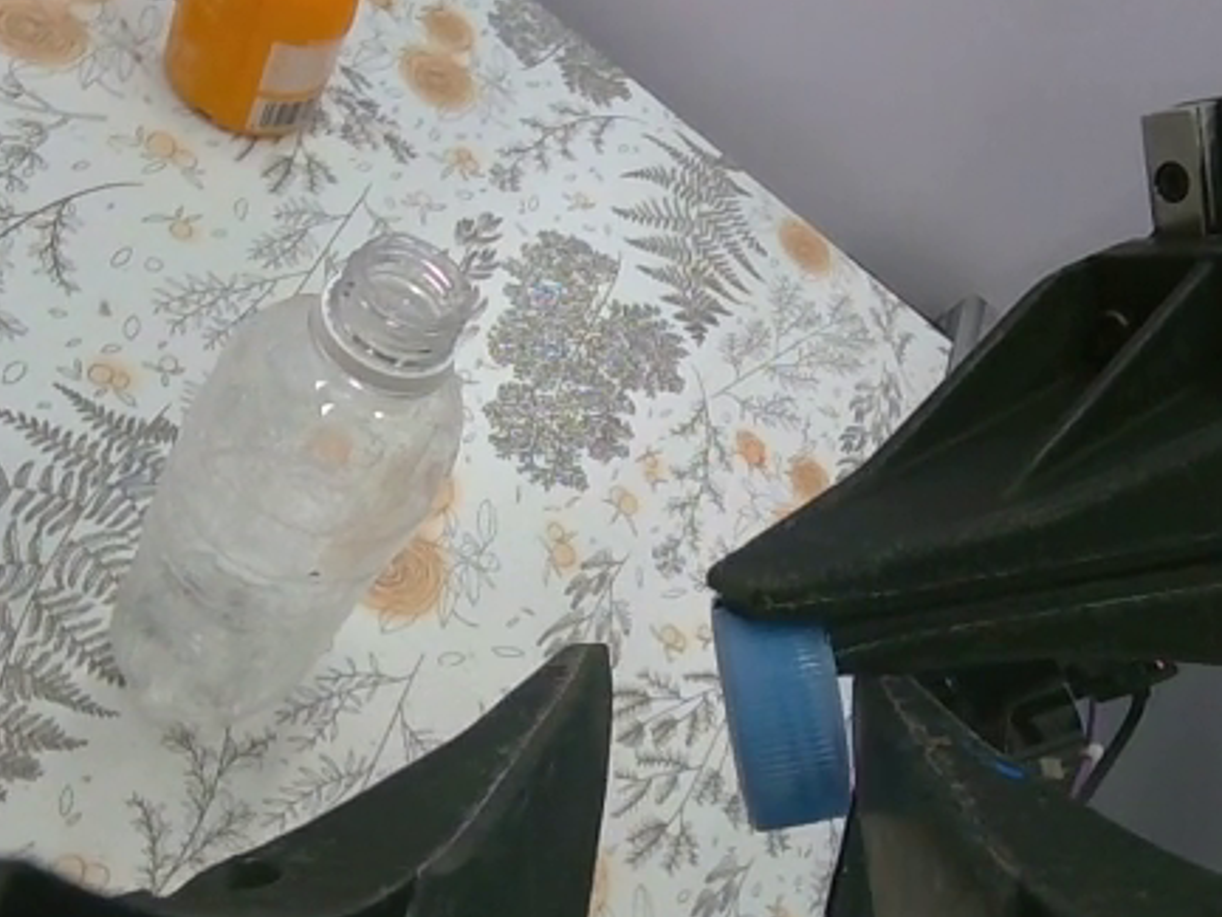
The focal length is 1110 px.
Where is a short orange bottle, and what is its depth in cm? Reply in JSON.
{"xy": [266, 7], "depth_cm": 42.8}
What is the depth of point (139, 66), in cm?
46.5
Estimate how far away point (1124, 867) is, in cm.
7.9
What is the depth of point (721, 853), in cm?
46.7
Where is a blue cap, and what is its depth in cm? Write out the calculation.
Location: (780, 687)
Edge pixels: (769, 622), (802, 822)
Span in the image = √((802 - 769)² + (822 - 622)²) = 203 px
Actual span ≈ 2.5 cm
Depth = focal length · actual span / span in the image = 1110 · 2.5 / 203 = 13.7 cm
